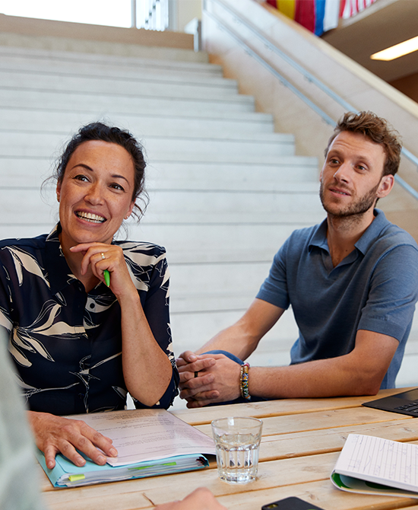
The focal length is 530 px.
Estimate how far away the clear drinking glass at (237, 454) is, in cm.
72.9
